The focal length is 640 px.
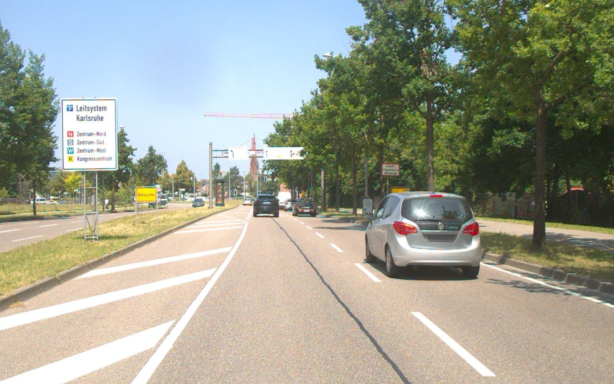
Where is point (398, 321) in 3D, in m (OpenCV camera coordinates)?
(1.10, 1.48, 7.71)

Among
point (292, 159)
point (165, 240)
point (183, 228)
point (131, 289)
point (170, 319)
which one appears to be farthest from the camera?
point (292, 159)

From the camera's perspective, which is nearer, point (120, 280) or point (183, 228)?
point (120, 280)

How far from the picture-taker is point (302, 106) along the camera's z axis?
214ft

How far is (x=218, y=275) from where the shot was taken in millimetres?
11735

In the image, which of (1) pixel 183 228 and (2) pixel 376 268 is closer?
(2) pixel 376 268

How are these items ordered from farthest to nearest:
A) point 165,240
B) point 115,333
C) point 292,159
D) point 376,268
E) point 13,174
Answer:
1. point 292,159
2. point 13,174
3. point 165,240
4. point 376,268
5. point 115,333

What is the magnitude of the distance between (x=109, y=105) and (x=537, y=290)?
13.1 m

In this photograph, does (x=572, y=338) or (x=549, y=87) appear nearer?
(x=572, y=338)

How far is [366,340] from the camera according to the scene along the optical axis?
263 inches

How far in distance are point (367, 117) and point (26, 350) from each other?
3012cm

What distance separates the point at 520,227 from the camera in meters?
24.4

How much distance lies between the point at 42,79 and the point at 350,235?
3264cm

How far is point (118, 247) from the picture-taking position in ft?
50.7

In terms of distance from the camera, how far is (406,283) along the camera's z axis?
1110 centimetres

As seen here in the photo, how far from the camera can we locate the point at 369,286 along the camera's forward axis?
10.6 m

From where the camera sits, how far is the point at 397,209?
11235 mm

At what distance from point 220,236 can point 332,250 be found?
658cm

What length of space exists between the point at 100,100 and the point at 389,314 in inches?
521

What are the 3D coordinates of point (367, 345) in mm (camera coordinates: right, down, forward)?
(603, 1481, 6447)

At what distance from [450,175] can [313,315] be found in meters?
50.5

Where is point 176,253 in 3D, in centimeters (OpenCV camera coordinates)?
(-332, 148, 1610)

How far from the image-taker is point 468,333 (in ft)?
23.3
